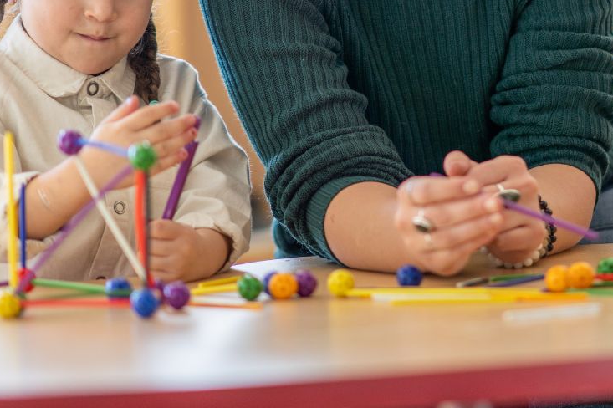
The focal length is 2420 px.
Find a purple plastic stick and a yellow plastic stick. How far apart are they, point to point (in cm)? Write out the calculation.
Purple plastic stick: at (75, 221), depth ≈ 211.1 cm
Yellow plastic stick: at (11, 212), depth ≈ 211.6 cm
Offset in the image plane ≈ 5.7 cm
Depth offset = 211.6 − 211.1 = 0.5 cm
Straight-line distance = √(offset in the image plane² + depth offset²) = √(5.7² + 0.5²) = 5.7 cm
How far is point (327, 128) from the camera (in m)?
2.324
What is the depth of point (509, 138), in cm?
245.2
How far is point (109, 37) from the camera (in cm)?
242.8
